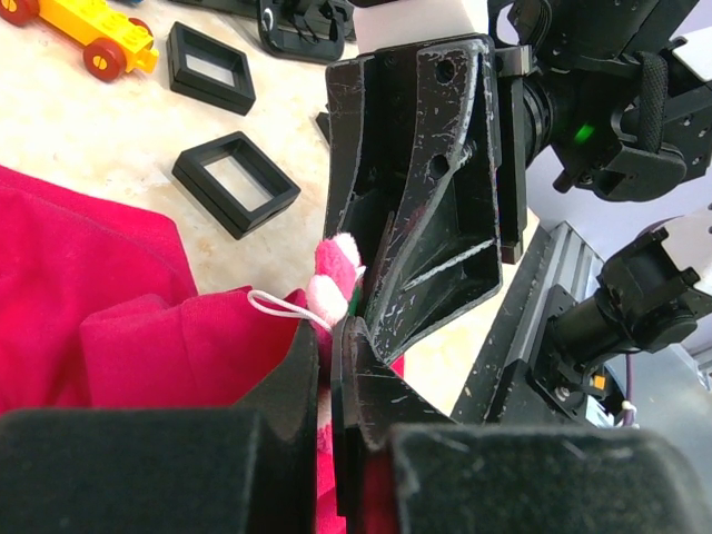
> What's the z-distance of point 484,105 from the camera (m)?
About 0.172 metres
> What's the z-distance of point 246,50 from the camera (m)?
About 0.492 metres
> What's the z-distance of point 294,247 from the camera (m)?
About 0.367 metres
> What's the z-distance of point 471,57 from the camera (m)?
About 0.162 metres
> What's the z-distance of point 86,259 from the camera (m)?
About 0.224 metres
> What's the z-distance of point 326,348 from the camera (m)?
About 0.126 metres
